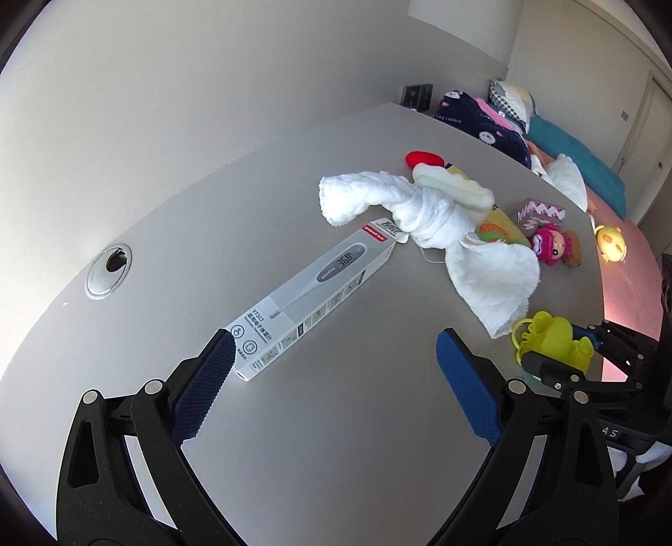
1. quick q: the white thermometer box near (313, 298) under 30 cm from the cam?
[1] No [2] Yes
2
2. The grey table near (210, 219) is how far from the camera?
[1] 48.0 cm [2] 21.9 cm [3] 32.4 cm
2
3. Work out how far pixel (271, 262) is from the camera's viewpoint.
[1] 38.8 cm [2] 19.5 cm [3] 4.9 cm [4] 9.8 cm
2
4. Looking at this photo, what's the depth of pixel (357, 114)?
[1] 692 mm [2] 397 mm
2
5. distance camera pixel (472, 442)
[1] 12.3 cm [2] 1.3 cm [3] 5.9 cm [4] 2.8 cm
1
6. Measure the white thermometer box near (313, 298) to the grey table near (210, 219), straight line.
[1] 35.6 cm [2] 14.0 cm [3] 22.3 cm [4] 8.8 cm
2
